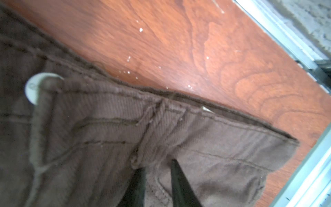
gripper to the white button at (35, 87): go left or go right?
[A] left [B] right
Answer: [A]
